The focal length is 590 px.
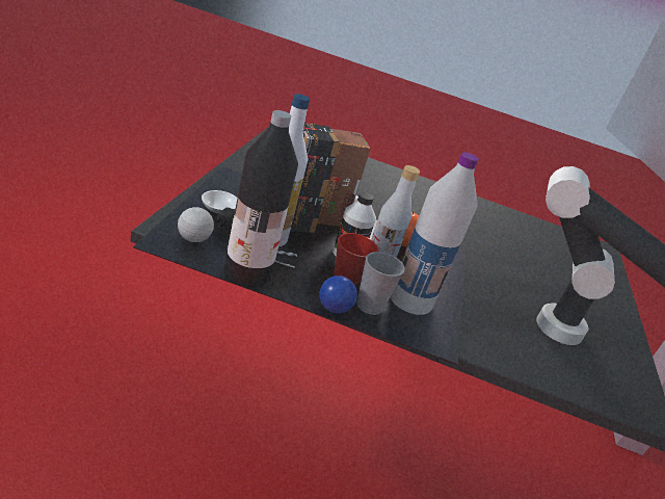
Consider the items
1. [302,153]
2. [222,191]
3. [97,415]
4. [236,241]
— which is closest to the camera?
[236,241]

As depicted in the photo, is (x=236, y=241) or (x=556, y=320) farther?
(x=556, y=320)

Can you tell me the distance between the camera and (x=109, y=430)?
5.174 ft

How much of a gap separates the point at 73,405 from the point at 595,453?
1660 mm

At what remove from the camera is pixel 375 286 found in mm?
1033

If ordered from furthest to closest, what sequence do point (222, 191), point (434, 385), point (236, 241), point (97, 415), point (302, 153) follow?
point (434, 385)
point (97, 415)
point (222, 191)
point (302, 153)
point (236, 241)

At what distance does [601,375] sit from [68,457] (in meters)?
1.266

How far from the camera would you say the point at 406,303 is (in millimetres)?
1101

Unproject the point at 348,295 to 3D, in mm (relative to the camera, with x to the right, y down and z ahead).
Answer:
(28, 80, 1014)

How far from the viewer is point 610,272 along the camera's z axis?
3.495ft

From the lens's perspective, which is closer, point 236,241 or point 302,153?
point 236,241

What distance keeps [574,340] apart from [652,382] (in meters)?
0.161

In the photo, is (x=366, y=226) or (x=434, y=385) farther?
(x=434, y=385)

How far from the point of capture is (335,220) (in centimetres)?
130.6

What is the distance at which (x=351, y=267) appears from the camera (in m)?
1.107

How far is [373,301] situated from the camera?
3.460 ft

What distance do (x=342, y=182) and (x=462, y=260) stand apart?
33.1 cm

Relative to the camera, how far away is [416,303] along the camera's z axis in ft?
3.594

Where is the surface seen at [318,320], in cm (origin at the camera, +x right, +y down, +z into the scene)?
(-5.2, 26.6, 218.9)

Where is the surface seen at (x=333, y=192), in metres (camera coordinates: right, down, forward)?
(0.001, -0.122, 1.263)

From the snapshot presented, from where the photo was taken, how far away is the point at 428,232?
102.6cm

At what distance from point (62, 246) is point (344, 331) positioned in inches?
42.81

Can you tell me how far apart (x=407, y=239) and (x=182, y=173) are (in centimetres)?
186.5
